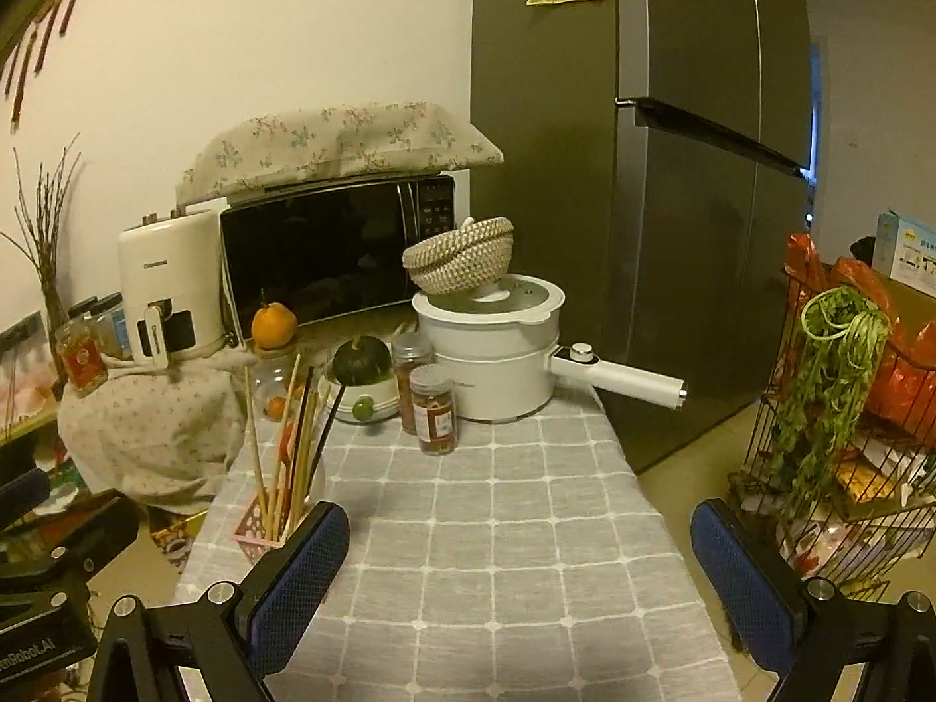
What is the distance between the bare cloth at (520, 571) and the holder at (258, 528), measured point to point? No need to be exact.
279 millimeters.
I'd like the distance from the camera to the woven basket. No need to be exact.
537 millimeters.
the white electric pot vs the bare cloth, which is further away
The white electric pot.
